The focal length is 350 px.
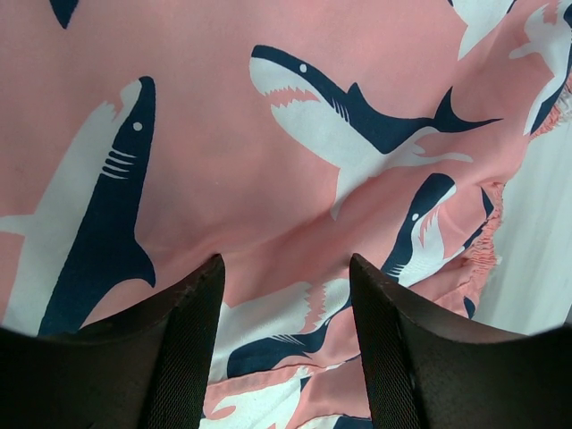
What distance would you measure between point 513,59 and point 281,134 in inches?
6.10

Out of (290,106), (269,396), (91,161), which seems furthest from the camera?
(269,396)

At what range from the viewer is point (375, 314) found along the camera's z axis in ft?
0.334

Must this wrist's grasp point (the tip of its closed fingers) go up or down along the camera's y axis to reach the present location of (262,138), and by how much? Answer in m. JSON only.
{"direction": "up", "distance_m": 0.050}

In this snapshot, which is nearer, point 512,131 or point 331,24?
point 331,24

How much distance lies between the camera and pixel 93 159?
0.119m

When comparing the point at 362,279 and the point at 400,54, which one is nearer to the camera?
the point at 362,279

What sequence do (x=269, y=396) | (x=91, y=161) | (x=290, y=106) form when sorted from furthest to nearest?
1. (x=269, y=396)
2. (x=290, y=106)
3. (x=91, y=161)

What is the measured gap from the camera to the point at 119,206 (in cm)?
13.1

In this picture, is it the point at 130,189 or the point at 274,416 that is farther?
the point at 274,416

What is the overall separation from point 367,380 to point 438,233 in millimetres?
120

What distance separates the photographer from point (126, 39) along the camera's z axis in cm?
10.8

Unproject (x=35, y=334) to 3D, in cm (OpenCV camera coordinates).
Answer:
(-9.3, 4.5, 12.5)

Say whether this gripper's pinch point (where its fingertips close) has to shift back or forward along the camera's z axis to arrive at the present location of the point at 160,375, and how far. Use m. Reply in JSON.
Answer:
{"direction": "back", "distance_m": 0.074}

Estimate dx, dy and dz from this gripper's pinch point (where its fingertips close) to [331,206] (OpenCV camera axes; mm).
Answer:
(23, -21, 27)

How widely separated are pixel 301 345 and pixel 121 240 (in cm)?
11.1

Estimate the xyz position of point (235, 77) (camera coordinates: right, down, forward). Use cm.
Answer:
(-2.1, -5.2, 13.4)

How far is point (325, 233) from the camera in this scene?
0.177m

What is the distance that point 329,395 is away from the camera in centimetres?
23.3

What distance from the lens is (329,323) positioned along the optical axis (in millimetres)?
195

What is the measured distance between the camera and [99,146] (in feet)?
0.389

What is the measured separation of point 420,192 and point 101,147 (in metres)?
0.152

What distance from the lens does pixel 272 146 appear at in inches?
5.97

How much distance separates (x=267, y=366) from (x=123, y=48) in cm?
16.3

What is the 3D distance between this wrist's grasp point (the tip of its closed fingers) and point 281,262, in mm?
26

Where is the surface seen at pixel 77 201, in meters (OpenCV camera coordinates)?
(-0.075, -0.004, 0.121)

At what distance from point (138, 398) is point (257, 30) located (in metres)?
0.123
